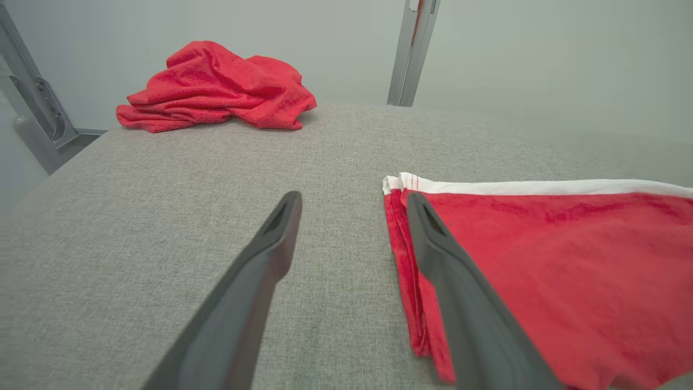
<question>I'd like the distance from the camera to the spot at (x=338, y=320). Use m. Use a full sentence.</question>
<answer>Measured from the camera, the spot at (x=338, y=320) is 0.163 m away.</answer>
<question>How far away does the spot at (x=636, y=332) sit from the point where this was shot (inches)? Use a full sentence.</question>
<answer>The distance from the camera to the spot at (x=636, y=332) is 5.9 in.</answer>
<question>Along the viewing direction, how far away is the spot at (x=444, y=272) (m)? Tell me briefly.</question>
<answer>The spot at (x=444, y=272) sits 0.074 m from the camera.</answer>
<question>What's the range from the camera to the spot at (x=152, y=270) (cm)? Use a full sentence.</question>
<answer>The distance from the camera to the spot at (x=152, y=270) is 17.6 cm.</answer>
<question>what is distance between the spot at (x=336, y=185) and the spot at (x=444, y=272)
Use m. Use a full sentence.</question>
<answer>The distance of the spot at (x=336, y=185) from the spot at (x=444, y=272) is about 0.180 m.</answer>
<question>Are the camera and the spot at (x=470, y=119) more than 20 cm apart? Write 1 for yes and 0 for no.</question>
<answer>1</answer>
